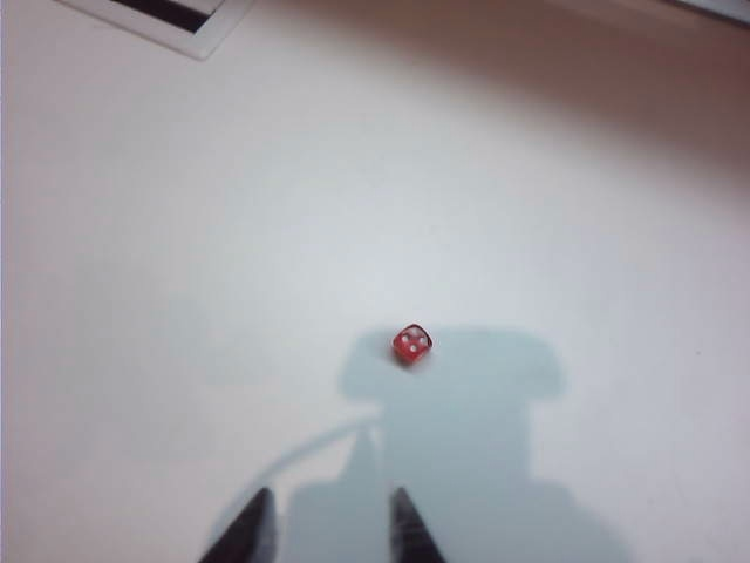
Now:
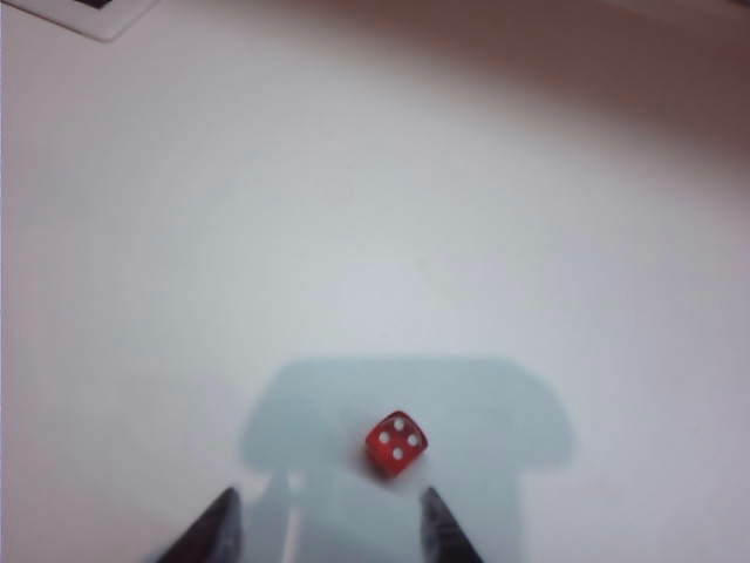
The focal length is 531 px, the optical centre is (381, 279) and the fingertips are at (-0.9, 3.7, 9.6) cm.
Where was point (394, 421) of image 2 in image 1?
[411, 330]
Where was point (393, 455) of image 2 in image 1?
[410, 350]
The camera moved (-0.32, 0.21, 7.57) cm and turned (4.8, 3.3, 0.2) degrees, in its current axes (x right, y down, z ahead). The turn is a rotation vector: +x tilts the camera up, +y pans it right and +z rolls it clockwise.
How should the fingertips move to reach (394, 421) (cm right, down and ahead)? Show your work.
In image 1: (411, 330)
Lens distortion: small
Corrected for the turn = (411, 330) rotated by (-4.8, -3.3, -0.2) degrees = (381, 375)
Disparity in y = 375 - 421 = -46 px
Pixels from centre = 375 - 279 = 96 px
Depth = (focal length * move down - pixels from centre * move ahead) / disparity = (531 * 0.21 - 96 * 7.57) / (-46) = (111.51 - 726.72) / (-46) = -615.21 / (-46) = 13.4 cm
Right of the camera = (x - centre x) * depth / focal length = (394 - 381) * 13.4 / 531 = 0.3 cm
Down from the camera = (y - centre y) * depth / focal length = (421 - 279) * 13.4 / 531 = 3.6 cm
From the fingertips = (right, down, depth) - fingertips = (0.3, 3.6, 13.4) - (-0.9, 3.7, 9.6) = (1.2, -0.1, 3.8) cm
Between the fingers? no
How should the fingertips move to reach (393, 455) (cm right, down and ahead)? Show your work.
In image 1: (410, 350)
Lens distortion: small
Corrected for the turn = (410, 350) rotated by (-4.8, -3.3, -0.2) degrees = (380, 396)
Disparity in y = 396 - 455 = -59 px
Pixels from centre = 396 - 279 = 117 px
Depth = (focal length * move down - pixels from centre * move ahead) / disparity = (531 * 0.21 - 117 * 7.57) / (-59) = (111.51 - 885.69) / (-59) = -774.18 / (-59) = 13.1 cm
Right of the camera = (x - centre x) * depth / focal length = (393 - 381) * 13.1 / 531 = 0.3 cm
Down from the camera = (y - centre y) * depth / focal length = (455 - 279) * 13.1 / 531 = 4.3 cm
From the fingertips = (right, down, depth) - fingertips = (0.3, 4.3, 13.1) - (-0.9, 3.7, 9.6) = (1.2, 0.6, 3.5) cm
Between the fingers? no
